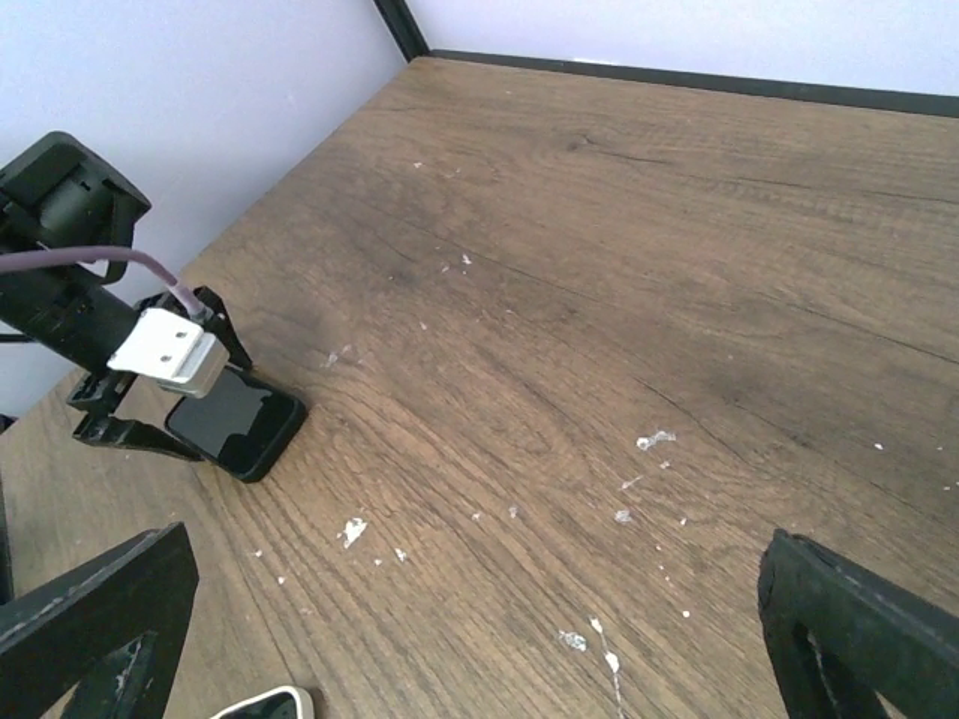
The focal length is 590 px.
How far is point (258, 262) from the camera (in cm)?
64.4
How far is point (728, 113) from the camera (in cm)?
45.7
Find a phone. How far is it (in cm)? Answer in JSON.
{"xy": [244, 423], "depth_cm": 46.7}
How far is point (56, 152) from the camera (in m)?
0.36
